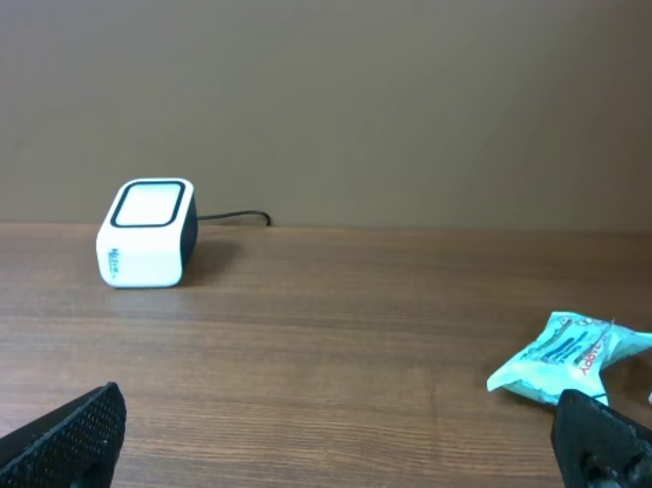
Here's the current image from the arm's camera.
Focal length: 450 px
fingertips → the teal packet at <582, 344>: 322 millimeters
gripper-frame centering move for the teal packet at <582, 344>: right by 191 millimeters, down by 145 millimeters
